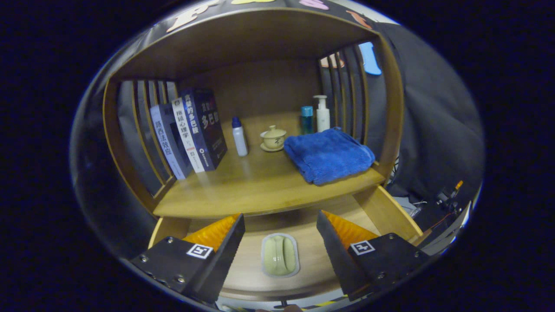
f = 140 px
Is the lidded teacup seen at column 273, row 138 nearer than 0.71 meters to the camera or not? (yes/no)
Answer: Yes
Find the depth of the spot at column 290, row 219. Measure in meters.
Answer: 0.320
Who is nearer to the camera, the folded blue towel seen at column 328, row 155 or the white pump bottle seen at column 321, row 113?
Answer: folded blue towel
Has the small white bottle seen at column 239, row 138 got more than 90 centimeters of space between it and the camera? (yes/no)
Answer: No
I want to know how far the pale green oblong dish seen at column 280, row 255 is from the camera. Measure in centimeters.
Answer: 21.5
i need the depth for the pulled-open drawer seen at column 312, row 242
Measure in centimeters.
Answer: 24.9
